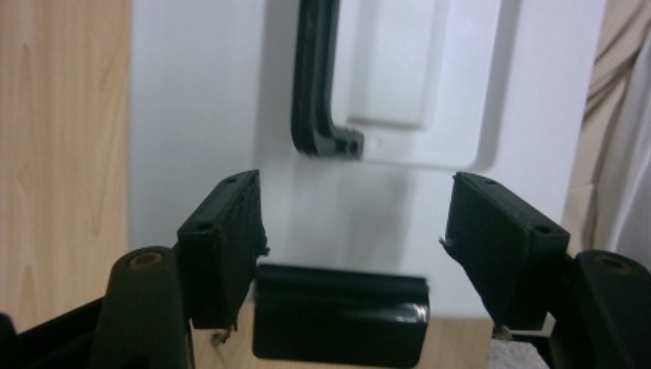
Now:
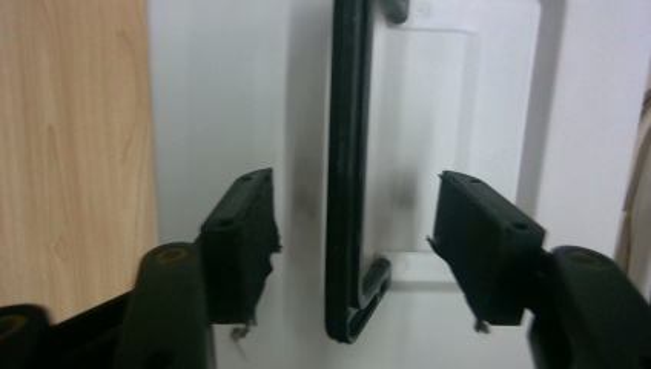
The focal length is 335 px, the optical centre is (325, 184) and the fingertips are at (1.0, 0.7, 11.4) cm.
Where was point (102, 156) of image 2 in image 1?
[78, 81]
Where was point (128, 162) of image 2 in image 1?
[105, 88]
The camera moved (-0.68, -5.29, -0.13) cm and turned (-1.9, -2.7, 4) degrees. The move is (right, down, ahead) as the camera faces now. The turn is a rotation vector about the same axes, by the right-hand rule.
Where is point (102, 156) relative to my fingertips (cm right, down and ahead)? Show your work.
Match in image 1: (78, 81)
Lens distortion: small
Corrected for the turn = (78, 81) rotated by (1.9, 2.7, -4) degrees = (93, 89)
Shift in y = 89 − 156 = -67 px
Pixels from centre = 89 − 184 = -95 px
Depth = (focal length × move down − pixels from centre × move ahead) ÷ shift = (335 × (-5.29) − (-95) × (-0.13)) ÷ (-67) = (-1772.15 − 12.35) ÷ (-67) = -1784.5 ÷ (-67) = 26.6 cm
Right of the camera ≈ -18.0 cm
Down from the camera ≈ -2.3 cm
Offset = (right, down, depth) − fingertips = (-18.0, -2.3, 26.6) − (1.0, 0.7, 11.4) = (-19.0, -3.0, 15.2) cm
Between the fingers? no
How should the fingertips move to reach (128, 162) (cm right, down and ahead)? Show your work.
Match in image 1: (105, 88)
Lens distortion: small
Corrected for the turn = (105, 88) rotated by (1.9, 2.7, -4) degrees = (119, 94)
Shift in y = 94 − 162 = -68 px
Pixels from centre = 94 − 184 = -90 px
Depth = (focal length × move down − pixels from centre × move ahead) ÷ shift = (335 × (-5.29) − (-90) × (-0.13)) ÷ (-68) = (-1772.15 − 11.7) ÷ (-68) = -1783.85 ÷ (-68) = 26.2 cm
Right of the camera ≈ -15.6 cm
Down from the camera ≈ -1.8 cm
Offset = (right, down, depth) − fingertips = (-15.6, -1.8, 26.2) − (1.0, 0.7, 11.4) = (-16.6, -2.5, 14.8) cm
Between the fingers? no
